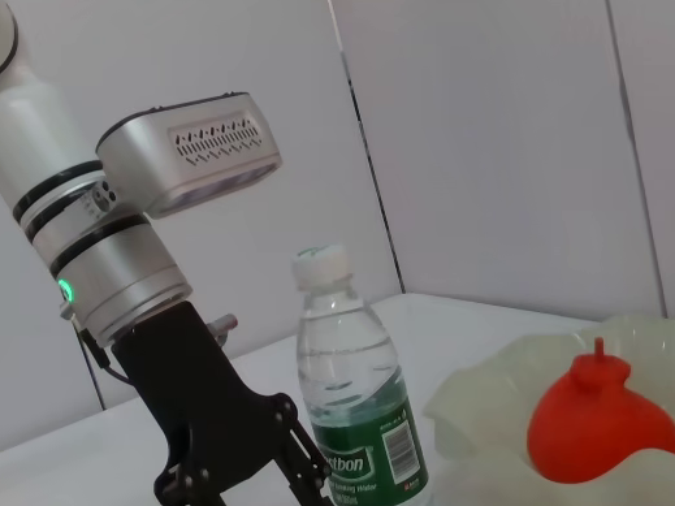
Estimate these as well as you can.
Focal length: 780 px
Does point (670, 225) lie beyond 0.86m of the camera? (Y/N)

N

Along the viewing direction, how far away is point (336, 93)? I need it in m.

~0.984m

distance from camera to point (588, 253)? I need it in m.

~0.740m

distance from camera to point (299, 459)? I need it in m.

~0.404m

Which one is farther, camera-wise: point (435, 79) or point (601, 82)?

point (435, 79)

Find the distance between point (299, 459) and point (435, 79). I need it in m.

~0.546m

